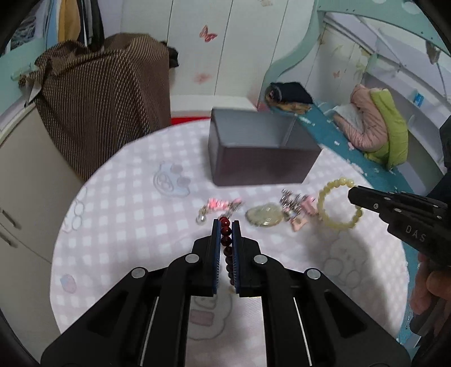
Q: distance between the round table at column 127, row 226 and the green jade pendant at column 263, row 216 (cm)? No need to be exact.
16 cm.
How far away from the viewer does the round table at column 127, row 226 sit (cm)? No need to be exact.
17 cm.
What's the grasp width for the green jade pendant at column 263, row 216 (cm)? No need to be exact.
3 cm.
Compute the depth of the green jade pendant at column 263, row 216 in camera coordinates. Measure in cm. No need to be exact.
20 cm.
